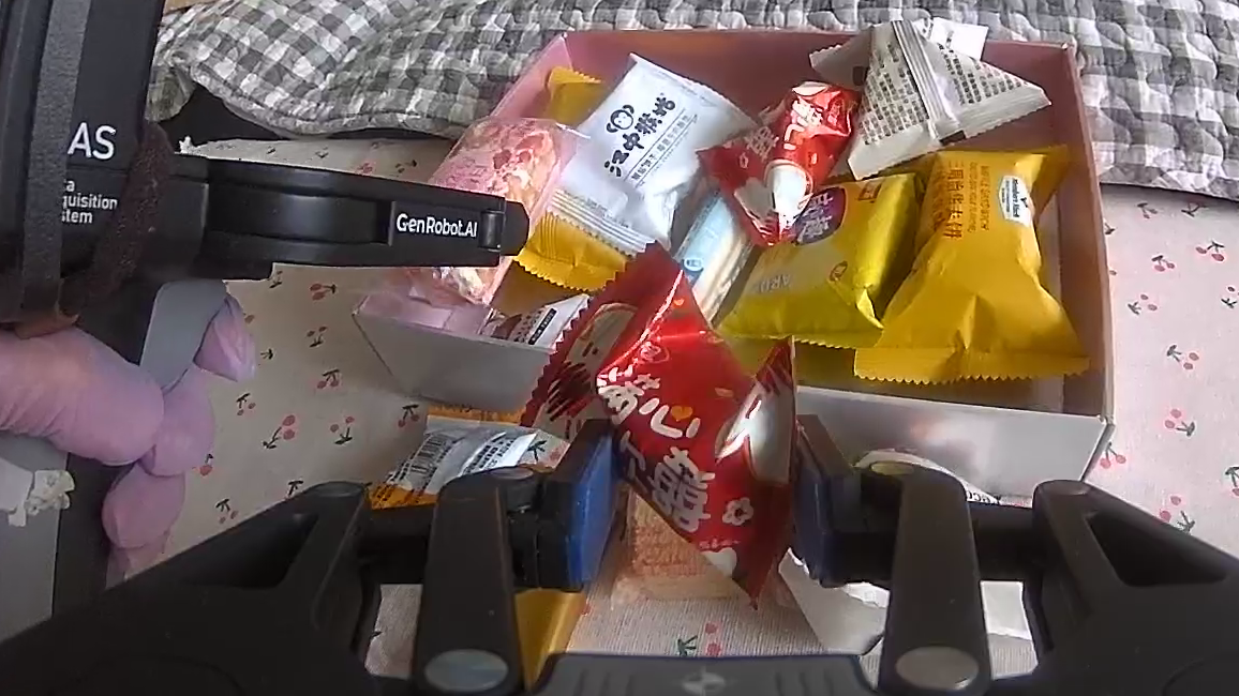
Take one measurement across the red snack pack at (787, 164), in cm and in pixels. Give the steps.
Physical size ≈ 5.6 cm
Edges: (731, 203), (853, 120)
Size in pixels = sqrt((853 - 731)^2 + (203 - 120)^2) = 148 px
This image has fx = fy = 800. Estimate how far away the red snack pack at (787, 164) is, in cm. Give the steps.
Depth = focal length * physical size / size in pixels = 800 * 5.6 / 148 = 30.3 cm
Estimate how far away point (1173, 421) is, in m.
0.240
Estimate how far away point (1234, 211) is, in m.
0.326
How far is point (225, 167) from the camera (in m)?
0.131
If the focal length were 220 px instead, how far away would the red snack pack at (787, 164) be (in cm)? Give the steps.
Depth = focal length * physical size / size in pixels = 220 * 5.6 / 148 = 8.3 cm
